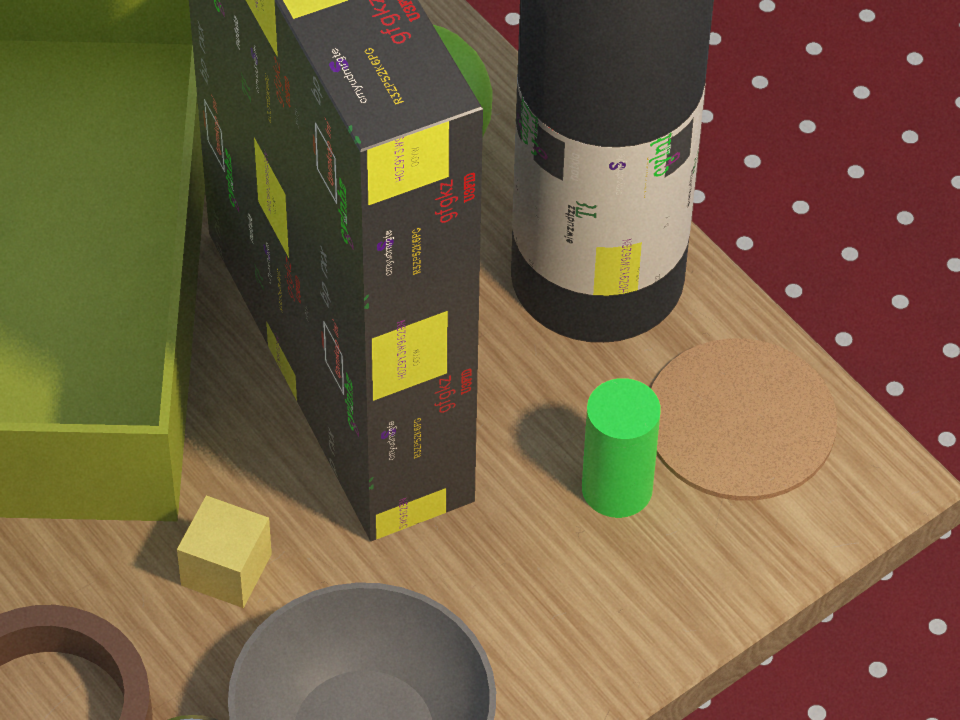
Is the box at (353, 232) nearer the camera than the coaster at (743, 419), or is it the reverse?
The box
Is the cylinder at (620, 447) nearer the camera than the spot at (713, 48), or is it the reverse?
The cylinder at (620, 447)
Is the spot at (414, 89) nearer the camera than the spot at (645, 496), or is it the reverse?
The spot at (414, 89)
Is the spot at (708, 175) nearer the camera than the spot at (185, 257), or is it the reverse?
The spot at (185, 257)
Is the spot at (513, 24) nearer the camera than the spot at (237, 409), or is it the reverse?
The spot at (237, 409)
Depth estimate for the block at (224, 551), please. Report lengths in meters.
1.58 m
